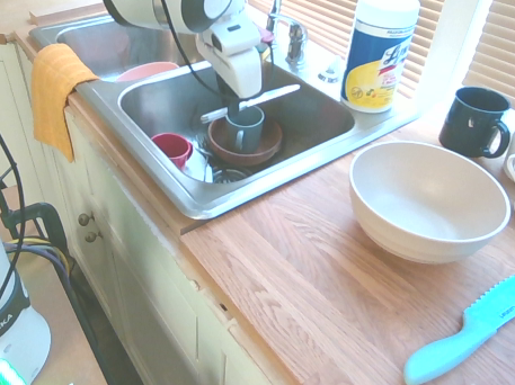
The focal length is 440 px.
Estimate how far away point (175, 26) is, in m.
0.607
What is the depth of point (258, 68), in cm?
69.1
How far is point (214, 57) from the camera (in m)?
0.770
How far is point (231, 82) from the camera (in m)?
0.730
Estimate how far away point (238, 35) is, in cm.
67.3
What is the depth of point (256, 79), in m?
0.699
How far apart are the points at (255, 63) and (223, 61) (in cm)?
7.1
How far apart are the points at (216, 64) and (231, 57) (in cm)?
9.5
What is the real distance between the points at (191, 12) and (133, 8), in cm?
9.2
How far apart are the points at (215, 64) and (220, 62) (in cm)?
3.0
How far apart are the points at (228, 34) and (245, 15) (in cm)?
5.2
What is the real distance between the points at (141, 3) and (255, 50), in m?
0.190
